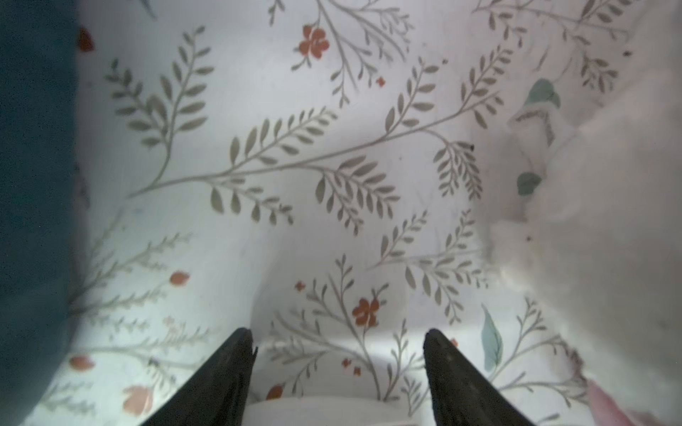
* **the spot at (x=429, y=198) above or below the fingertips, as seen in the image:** above
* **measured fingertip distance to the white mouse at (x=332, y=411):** 4 centimeters
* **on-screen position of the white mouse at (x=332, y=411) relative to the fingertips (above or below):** below
